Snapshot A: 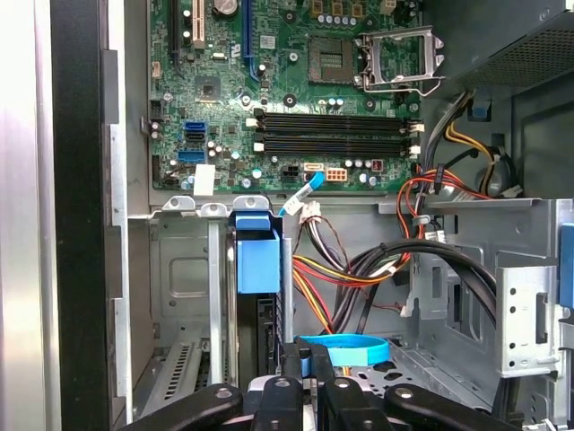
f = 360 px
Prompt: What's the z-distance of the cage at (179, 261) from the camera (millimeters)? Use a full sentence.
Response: Looking through the camera, the cage at (179, 261) is about 321 millimetres away.

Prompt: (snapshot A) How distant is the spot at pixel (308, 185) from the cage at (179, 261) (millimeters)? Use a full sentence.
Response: The straight-line distance between the cage at (179, 261) and the spot at pixel (308, 185) is 139 millimetres.

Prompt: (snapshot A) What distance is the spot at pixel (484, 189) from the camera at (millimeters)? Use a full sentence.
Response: From the lens, the spot at pixel (484, 189) is about 326 millimetres away.

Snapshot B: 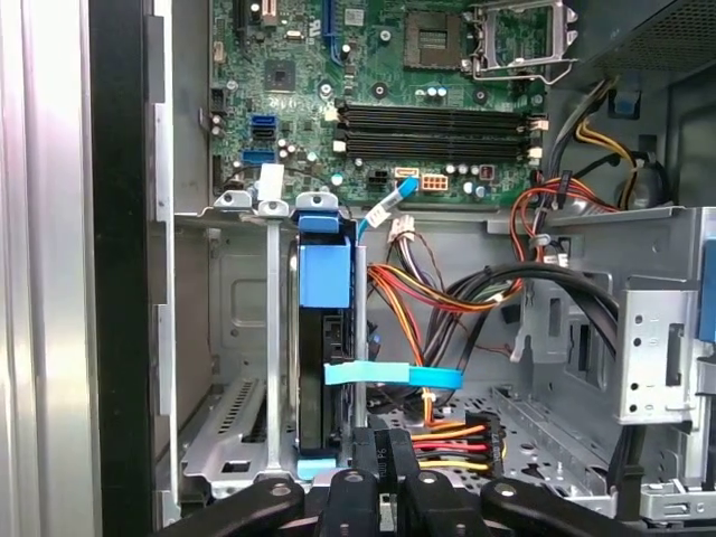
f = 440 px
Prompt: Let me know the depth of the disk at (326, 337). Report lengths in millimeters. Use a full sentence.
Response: The disk at (326, 337) sits 193 millimetres from the camera.

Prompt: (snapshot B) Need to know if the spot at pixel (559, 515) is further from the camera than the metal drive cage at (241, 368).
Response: no

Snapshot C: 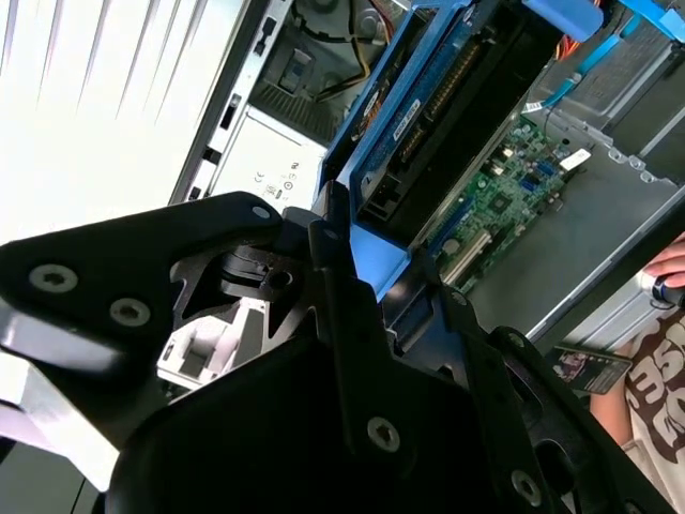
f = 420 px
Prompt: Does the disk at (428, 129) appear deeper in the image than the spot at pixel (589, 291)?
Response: no

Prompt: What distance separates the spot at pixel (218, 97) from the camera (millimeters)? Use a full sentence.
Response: The photo places the spot at pixel (218, 97) at a depth of 286 millimetres.

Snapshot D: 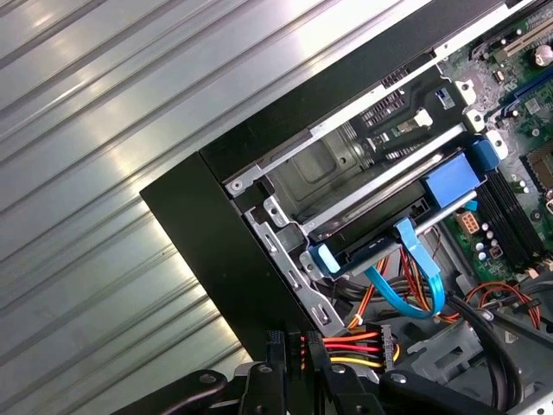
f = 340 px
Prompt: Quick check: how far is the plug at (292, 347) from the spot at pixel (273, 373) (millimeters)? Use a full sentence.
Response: The segment joining the plug at (292, 347) and the spot at pixel (273, 373) has a length of 41 millimetres.

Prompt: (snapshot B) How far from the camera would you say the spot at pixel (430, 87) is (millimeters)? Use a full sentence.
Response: The distance between the lens and the spot at pixel (430, 87) is 319 millimetres.

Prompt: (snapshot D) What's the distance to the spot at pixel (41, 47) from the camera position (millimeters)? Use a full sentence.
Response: Judging by eye, the spot at pixel (41, 47) is 327 millimetres from the camera.

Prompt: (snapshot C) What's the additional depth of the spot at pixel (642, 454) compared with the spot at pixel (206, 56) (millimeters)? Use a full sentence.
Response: Subtracting the depth of the spot at pixel (206, 56) from that of the spot at pixel (642, 454) gives 319 millimetres.

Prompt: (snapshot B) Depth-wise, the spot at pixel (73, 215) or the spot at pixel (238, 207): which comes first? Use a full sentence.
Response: Weighing the spot at pixel (73, 215) against the spot at pixel (238, 207) for camera distance, the nearer is the spot at pixel (238, 207).

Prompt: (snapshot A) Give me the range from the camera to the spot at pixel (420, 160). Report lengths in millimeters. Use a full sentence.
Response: The distance between the lens and the spot at pixel (420, 160) is 341 millimetres.

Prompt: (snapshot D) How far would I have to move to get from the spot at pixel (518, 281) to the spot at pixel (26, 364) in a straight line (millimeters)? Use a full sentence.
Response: The direct distance between the spot at pixel (518, 281) and the spot at pixel (26, 364) works out to 500 millimetres.

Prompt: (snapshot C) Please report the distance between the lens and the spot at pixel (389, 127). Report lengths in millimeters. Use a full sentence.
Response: Measured from the camera, the spot at pixel (389, 127) is 150 millimetres away.

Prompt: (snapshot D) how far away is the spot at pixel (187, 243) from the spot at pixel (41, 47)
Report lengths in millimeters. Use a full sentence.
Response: The spot at pixel (41, 47) and the spot at pixel (187, 243) sit about 299 millimetres from each other.

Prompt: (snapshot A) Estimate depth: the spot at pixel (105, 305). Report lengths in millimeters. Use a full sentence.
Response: The photo places the spot at pixel (105, 305) at a depth of 151 millimetres.

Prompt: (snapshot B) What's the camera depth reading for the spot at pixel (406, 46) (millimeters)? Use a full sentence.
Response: The spot at pixel (406, 46) lies at roughly 321 millimetres from the camera.

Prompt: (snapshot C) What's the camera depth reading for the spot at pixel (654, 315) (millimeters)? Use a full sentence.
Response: From the lens, the spot at pixel (654, 315) is about 590 millimetres away.

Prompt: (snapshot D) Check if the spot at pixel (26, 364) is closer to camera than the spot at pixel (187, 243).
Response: no

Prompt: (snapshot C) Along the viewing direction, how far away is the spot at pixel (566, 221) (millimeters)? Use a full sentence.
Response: The photo places the spot at pixel (566, 221) at a depth of 450 millimetres.

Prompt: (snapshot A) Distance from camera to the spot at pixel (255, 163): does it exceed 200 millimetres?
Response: yes

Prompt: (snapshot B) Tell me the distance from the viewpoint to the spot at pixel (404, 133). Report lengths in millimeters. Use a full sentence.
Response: Along the camera's viewing axis, the spot at pixel (404, 133) is 322 millimetres out.

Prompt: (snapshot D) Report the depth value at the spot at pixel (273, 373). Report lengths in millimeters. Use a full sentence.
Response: The spot at pixel (273, 373) lies at roughly 107 millimetres from the camera.

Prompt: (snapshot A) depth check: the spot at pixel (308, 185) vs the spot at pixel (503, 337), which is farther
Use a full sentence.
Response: Seen from the camera, of the spot at pixel (308, 185) and the spot at pixel (503, 337) the further one is the spot at pixel (308, 185).

